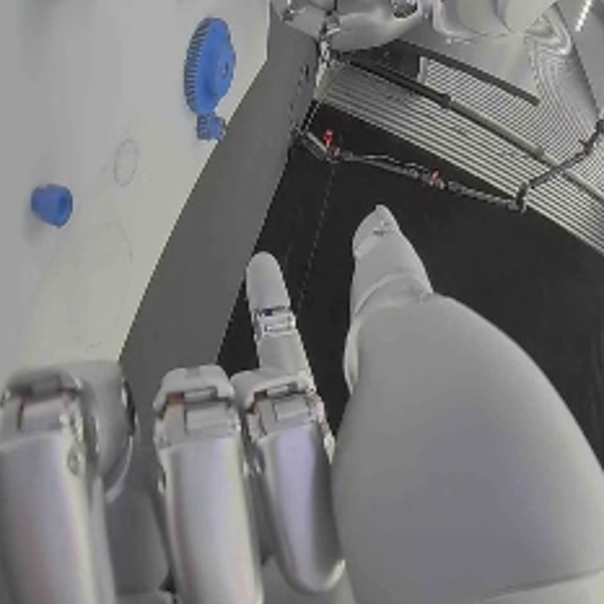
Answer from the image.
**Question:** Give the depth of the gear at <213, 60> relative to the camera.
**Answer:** 24.7 centimetres

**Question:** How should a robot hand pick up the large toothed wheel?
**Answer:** Grip it gently by opposite edges.

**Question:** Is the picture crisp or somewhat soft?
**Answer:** Somewhat soft and low in detail.

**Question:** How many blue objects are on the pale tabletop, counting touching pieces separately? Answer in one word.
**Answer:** Three

